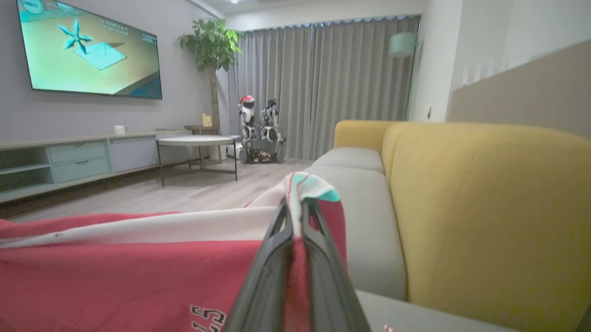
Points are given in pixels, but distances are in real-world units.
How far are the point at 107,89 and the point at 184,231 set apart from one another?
283.5 cm

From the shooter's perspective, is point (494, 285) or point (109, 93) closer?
point (494, 285)

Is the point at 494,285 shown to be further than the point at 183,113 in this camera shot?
No

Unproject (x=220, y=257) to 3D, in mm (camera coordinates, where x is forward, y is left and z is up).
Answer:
(113, 37, -37)

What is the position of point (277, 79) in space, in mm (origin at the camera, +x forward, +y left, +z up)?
(3818, 307, 1765)

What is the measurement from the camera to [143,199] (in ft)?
6.270

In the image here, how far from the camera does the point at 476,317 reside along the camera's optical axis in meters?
0.450

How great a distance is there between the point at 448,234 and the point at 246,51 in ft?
13.973

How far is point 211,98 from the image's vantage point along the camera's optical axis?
11.723ft

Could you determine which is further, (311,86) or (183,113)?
(311,86)

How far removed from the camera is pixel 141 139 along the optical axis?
7.580 feet

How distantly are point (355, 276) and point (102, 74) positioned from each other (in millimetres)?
2796

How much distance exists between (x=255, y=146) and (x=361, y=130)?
5.354ft

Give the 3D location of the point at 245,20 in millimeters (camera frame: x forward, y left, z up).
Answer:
(3654, 816, 2673)

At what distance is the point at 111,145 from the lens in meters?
2.036

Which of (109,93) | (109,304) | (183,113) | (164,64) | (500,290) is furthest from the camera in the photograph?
(183,113)

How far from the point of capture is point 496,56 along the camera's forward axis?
1348 millimetres

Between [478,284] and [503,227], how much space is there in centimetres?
12.6

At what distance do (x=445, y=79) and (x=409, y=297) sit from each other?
166.7 centimetres

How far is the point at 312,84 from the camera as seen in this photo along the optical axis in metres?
3.678

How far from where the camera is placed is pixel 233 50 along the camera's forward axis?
3.287 meters

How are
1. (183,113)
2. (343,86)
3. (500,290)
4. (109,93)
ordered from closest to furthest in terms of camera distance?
1. (500,290)
2. (109,93)
3. (183,113)
4. (343,86)

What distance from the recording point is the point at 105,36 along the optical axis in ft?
6.764
